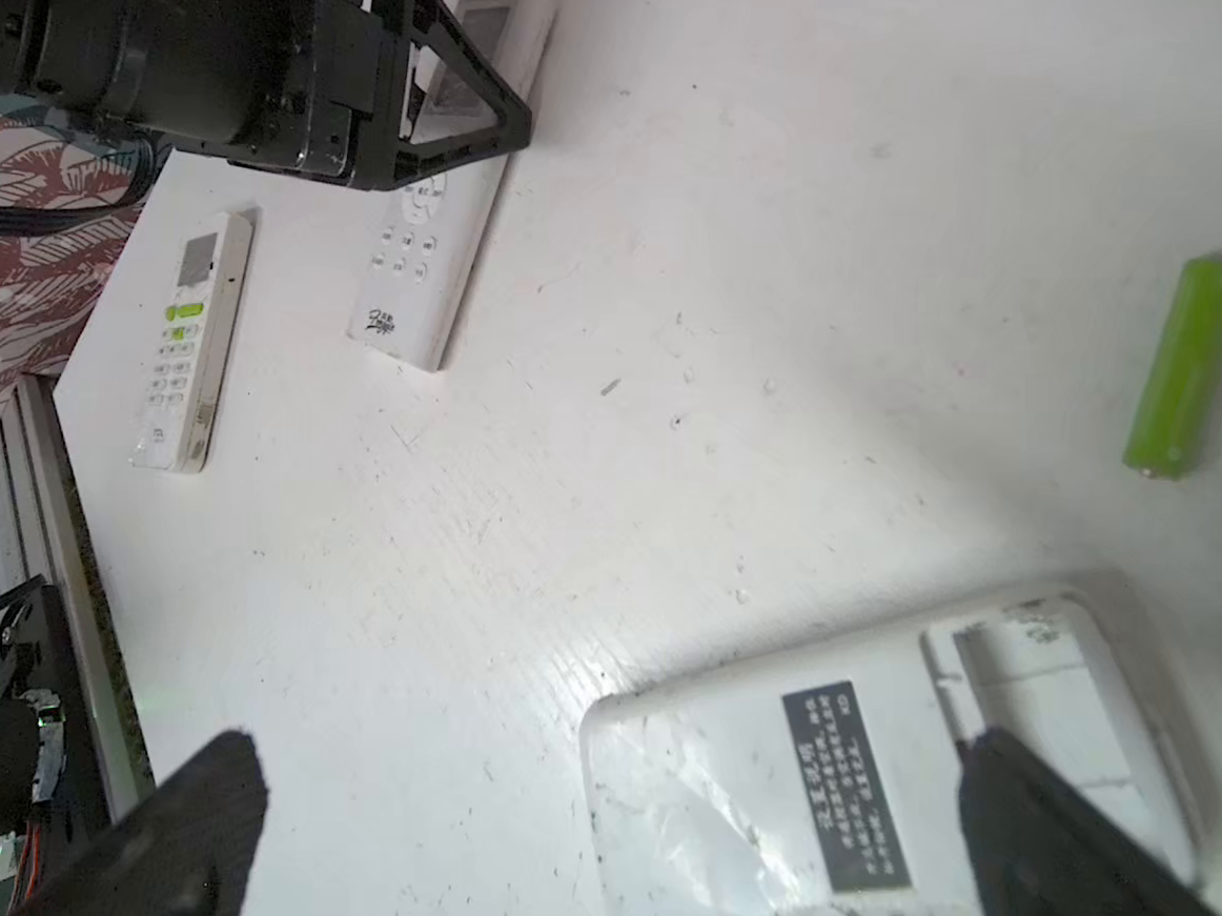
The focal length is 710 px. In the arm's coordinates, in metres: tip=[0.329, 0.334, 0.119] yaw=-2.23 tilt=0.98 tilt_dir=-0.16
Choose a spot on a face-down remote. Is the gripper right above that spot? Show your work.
Face-down remote: at (754, 810)
Going straight down, the gripper lands at: (825, 708)
Gap right in the picture ≈ -0.019 m
Gap up in the picture ≈ -0.021 m
Picture right, in the arm's axes = (cos(yaw), sin(yaw)) = (cos(-2.23), sin(-2.23)) = (-0.612, -0.790)
Picture up, in the arm's axes = (-sin(yaw), cos(yaw)) = (0.790, -0.612)
Move = gap right · picture right + gap up · picture up = -0.019 · (-0.612, -0.790) + (-0.021) · (0.790, -0.612) = (-0.005, 0.028) m
Target = tip + move = (0.329, 0.334) + (-0.005, 0.028) = (0.324, 0.362) m
Length of the move = √((-0.005)² + 0.028²) = 0.028 m
Lined up (within 0.02 m)? 0.028 ≥ 0.02, so no
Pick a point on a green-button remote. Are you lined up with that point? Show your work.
Green-button remote: at (186, 340)
Going straight down, the gripper lands at: (825, 708)
Gap right in the picture ≈ -0.336 m
Gap up in the picture ≈ 0.159 m
Picture right, in the arm's axes = (cos(yaw), sin(yaw)) = (cos(-2.23), sin(-2.23)) = (-0.612, -0.790)
Picture up, in the arm's axes = (-sin(yaw), cos(yaw)) = (0.790, -0.612)
Move = gap right · picture right + gap up · picture up = -0.336 · (-0.612, -0.790) + 0.159 · (0.790, -0.612) = (0.331, 0.168) m
Target = tip + move = (0.329, 0.334) + (0.331, 0.168) = (0.660, 0.502) m
Length of the move = √(0.331² + 0.168²) = 0.371 m
Lined up (within 0.02 m)? 0.371 ≥ 0.02, so no
